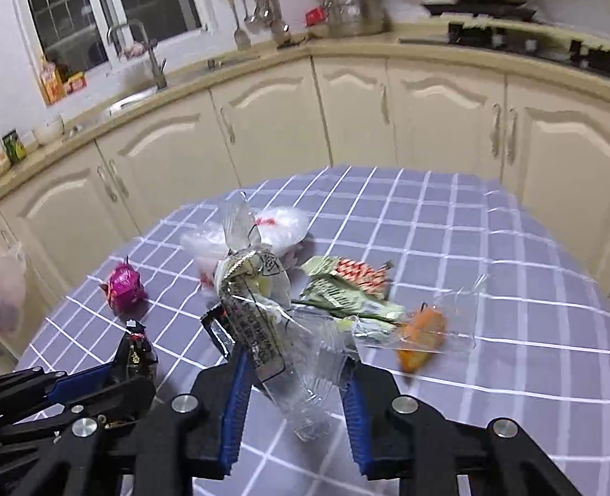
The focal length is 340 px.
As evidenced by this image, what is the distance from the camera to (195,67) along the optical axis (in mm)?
1433

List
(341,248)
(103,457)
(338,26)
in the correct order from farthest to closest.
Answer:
(338,26), (341,248), (103,457)

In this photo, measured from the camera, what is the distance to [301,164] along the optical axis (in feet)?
4.54

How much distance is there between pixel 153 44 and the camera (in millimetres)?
1195

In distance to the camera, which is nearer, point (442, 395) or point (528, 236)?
point (442, 395)

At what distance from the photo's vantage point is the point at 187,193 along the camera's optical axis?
1.17 meters

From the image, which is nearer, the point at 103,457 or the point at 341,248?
the point at 103,457

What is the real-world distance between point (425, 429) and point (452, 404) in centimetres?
12.1

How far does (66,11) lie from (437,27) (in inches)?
69.56

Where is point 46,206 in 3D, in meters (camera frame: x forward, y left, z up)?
(0.890, 0.868, 0.146)

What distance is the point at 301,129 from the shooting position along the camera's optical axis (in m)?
1.31

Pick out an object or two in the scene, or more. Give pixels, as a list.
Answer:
- clear plastic bag (260,313)

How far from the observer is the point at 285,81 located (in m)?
1.19

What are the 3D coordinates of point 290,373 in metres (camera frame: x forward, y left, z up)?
(0.111, 0.005, -0.043)

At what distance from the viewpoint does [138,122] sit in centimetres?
96.8

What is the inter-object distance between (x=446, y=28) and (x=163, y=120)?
1.19 meters

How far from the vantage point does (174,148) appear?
1.07m

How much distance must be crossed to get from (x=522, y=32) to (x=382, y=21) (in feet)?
2.91
